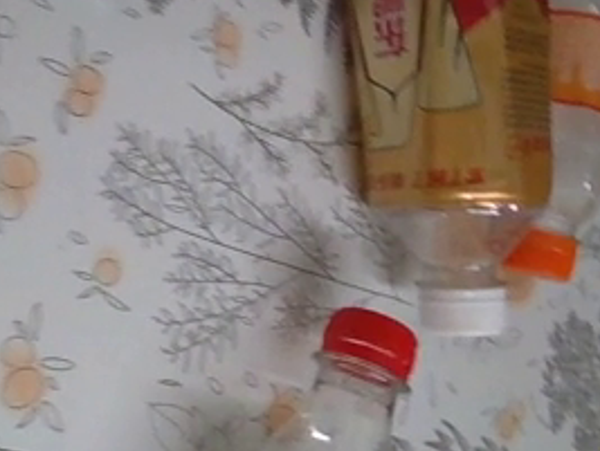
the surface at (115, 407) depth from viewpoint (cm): 26.7
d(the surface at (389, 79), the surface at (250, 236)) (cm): 7.5
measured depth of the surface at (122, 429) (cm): 26.8
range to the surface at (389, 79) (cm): 31.6
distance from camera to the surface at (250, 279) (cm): 30.7
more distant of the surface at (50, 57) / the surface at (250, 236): surface at (250, 236)
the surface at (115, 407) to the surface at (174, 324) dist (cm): 3.2
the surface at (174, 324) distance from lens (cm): 28.3
